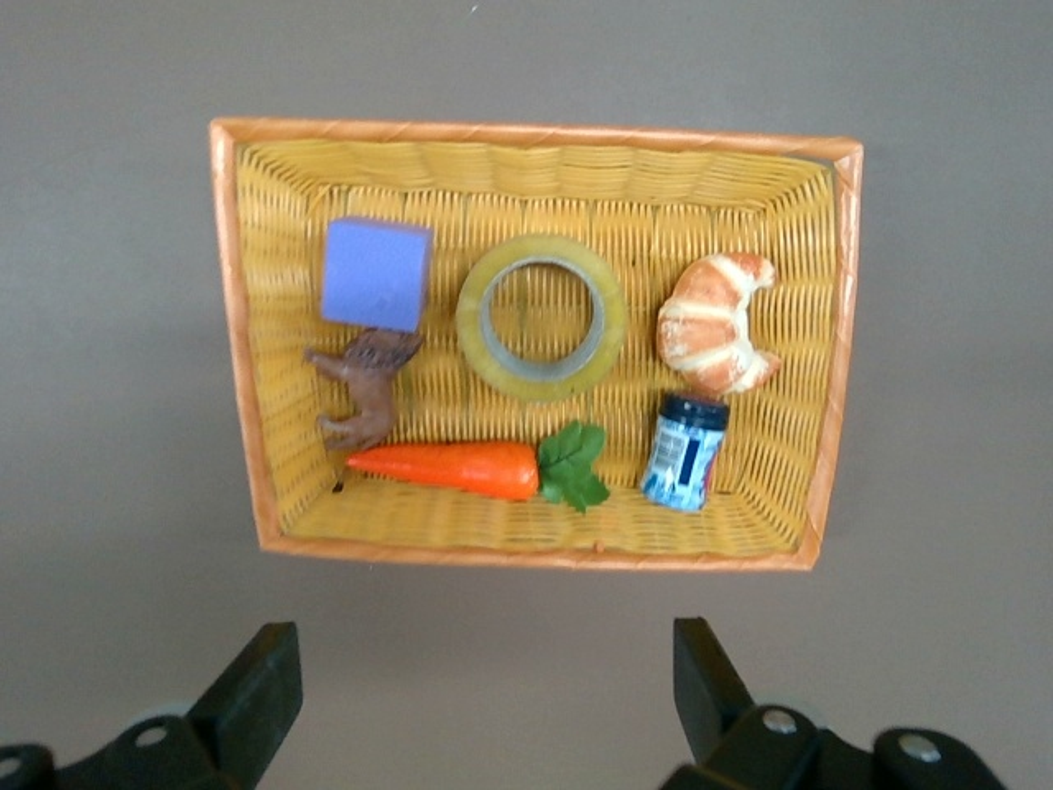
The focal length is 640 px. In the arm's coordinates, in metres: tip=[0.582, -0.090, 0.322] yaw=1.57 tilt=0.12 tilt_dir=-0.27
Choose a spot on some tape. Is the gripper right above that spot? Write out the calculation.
Tape: pixel (528, 379)
Going straight down, the gripper lands at: (522, 393)
Gap right in the picture: about 0.005 m
Gap up in the picture: about 0.009 m
Picture right, in the arm's axes = (cos(yaw), sin(yaw)) = (cos(1.57), sin(1.57)) = (0.001, 1.000)
Picture up, in the arm's axes = (-sin(yaw), cos(yaw)) = (-1.000, 0.001)
Move = gap right * picture right + gap up * picture up = 0.005 * (0.001, 1.000) + 0.009 * (-1.000, 0.001) = (-0.009, 0.005) m
Goal = tip + move = (0.582, -0.090) + (-0.009, 0.005) = (0.573, -0.085) m
Distance to move = sqrt((-0.009)^2 + 0.005^2) = 0.010 m
Lined up (within 0.02 m)? 0.010 < 0.02, so yes
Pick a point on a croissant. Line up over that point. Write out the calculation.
Croissant: pixel (703, 328)
Going straight down, the gripper lands at: (522, 393)
Gap right in the picture: about 0.120 m
Gap up in the picture: about 0.042 m
Picture right, in the arm's axes = (cos(yaw), sin(yaw)) = (cos(1.57), sin(1.57)) = (0.001, 1.000)
Picture up, in the arm's axes = (-sin(yaw), cos(yaw)) = (-1.000, 0.001)
Move = gap right * picture right + gap up * picture up = 0.120 * (0.001, 1.000) + 0.042 * (-1.000, 0.001) = (-0.042, 0.120) m
Goal = tip + move = (0.582, -0.090) + (-0.042, 0.120) = (0.540, 0.030) m
Distance to move = sqrt((-0.042)^2 + 0.120^2) = 0.127 m
Lined up to begin with (within 0.02 m)? 0.127 >= 0.02, so no
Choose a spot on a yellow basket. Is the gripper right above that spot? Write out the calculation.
Yellow basket: pixel (655, 198)
Going straight down, the gripper lands at: (522, 393)
Gap right in the picture: about 0.092 m
Gap up in the picture: about 0.127 m
Picture right, in the arm's axes = (cos(yaw), sin(yaw)) = (cos(1.57), sin(1.57)) = (0.001, 1.000)
Picture up, in the arm's axes = (-sin(yaw), cos(yaw)) = (-1.000, 0.001)
Move = gap right * picture right + gap up * picture up = 0.092 * (0.001, 1.000) + 0.127 * (-1.000, 0.001) = (-0.127, 0.092) m
Goal = tip + move = (0.582, -0.090) + (-0.127, 0.092) = (0.455, 0.002) m
Distance to move = sqrt((-0.127)^2 + 0.092^2) = 0.157 m
Lined up (within 0.02 m)? 0.157 >= 0.02, so no
